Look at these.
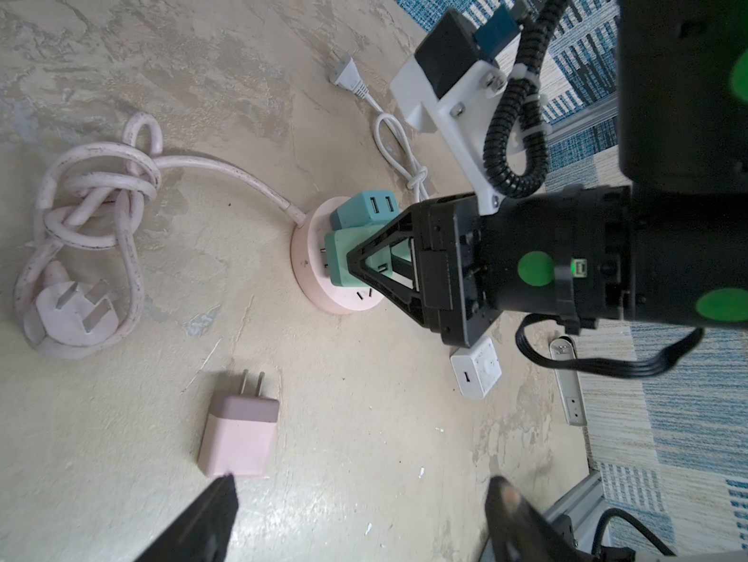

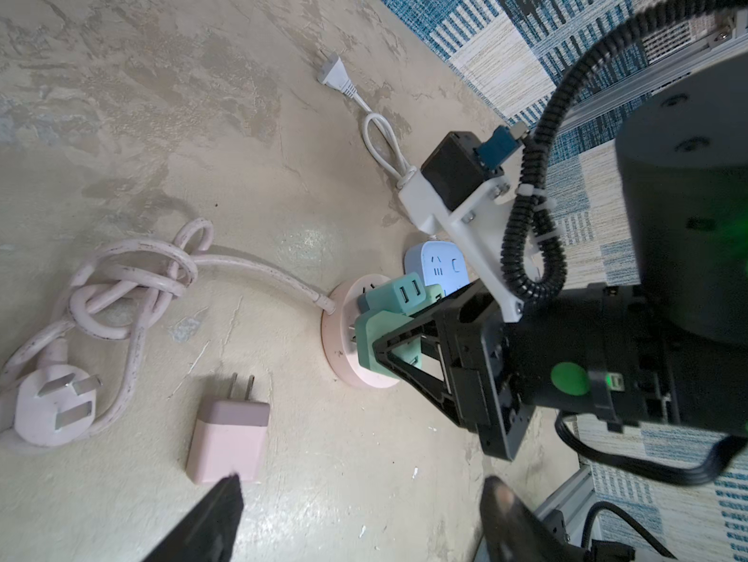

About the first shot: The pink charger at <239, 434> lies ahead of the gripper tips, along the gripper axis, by 0.08 m.
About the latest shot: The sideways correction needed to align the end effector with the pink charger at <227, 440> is 0.08 m to the left.
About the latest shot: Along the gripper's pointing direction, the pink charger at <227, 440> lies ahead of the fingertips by 0.08 m.
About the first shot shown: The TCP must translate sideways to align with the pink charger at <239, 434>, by 0.08 m to the left.
